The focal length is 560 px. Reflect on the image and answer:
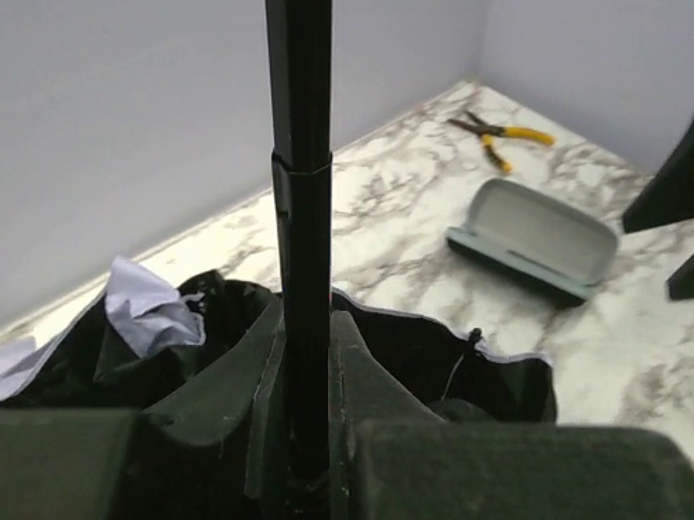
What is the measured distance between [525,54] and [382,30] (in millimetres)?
293

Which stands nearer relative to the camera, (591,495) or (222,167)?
(591,495)

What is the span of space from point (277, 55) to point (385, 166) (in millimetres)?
751

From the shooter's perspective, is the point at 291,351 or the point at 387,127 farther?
the point at 387,127

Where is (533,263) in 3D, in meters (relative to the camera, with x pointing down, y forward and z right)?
(0.004, 0.692, 0.231)

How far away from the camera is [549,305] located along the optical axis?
654mm

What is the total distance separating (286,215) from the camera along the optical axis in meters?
0.092

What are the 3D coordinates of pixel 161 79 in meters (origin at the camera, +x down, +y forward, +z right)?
(-0.188, 0.567, -0.193)

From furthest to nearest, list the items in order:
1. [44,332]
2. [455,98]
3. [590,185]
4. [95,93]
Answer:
[455,98], [590,185], [44,332], [95,93]

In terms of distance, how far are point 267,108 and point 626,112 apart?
1.787 ft

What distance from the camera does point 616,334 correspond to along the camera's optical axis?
0.630 meters

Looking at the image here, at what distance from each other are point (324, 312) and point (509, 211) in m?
0.646

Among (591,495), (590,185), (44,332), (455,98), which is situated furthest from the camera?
(455,98)

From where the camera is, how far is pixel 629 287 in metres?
0.676

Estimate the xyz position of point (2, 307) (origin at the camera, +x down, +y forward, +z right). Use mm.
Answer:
(52, 590, -377)

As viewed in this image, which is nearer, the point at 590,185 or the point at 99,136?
the point at 99,136

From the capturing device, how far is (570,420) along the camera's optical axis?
560 millimetres

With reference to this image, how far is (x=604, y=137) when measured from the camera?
88.7 cm

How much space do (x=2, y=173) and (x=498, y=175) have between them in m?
0.621

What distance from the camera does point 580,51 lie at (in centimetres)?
84.7

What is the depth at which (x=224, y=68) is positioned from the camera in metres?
0.615

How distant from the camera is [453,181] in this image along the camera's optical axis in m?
0.793

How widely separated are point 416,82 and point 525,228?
325mm
